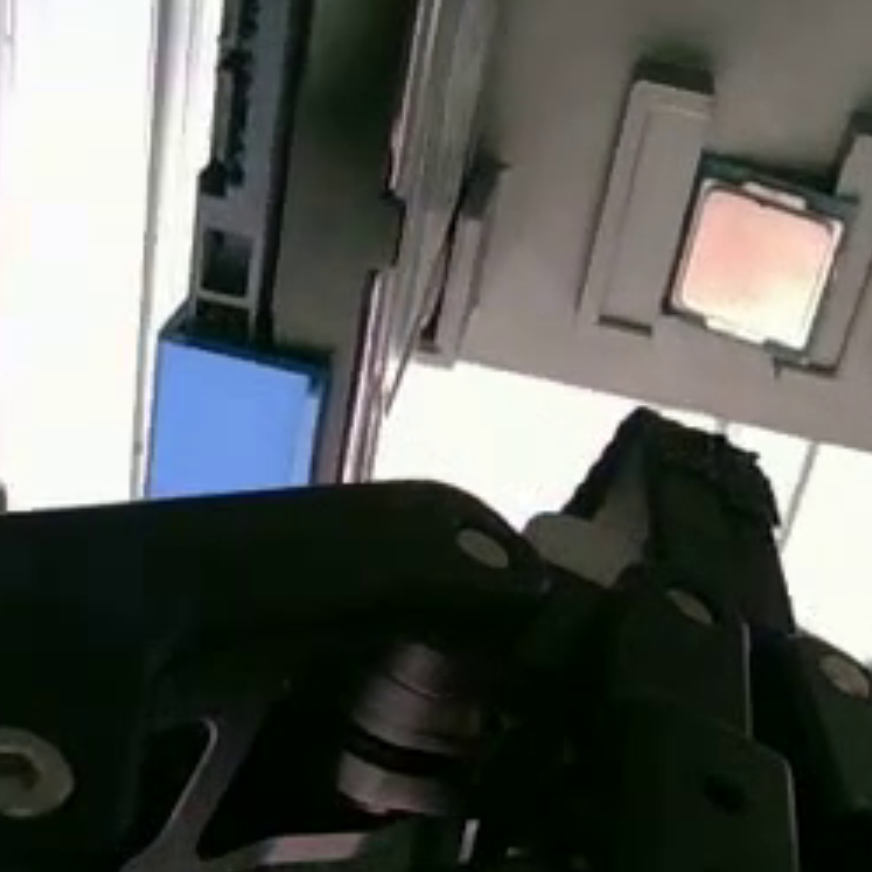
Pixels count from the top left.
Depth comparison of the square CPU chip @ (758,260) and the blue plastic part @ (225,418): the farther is the square CPU chip.
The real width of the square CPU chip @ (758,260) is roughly 3.3 centimetres.
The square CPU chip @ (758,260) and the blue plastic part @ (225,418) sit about 16.5 centimetres from each other.
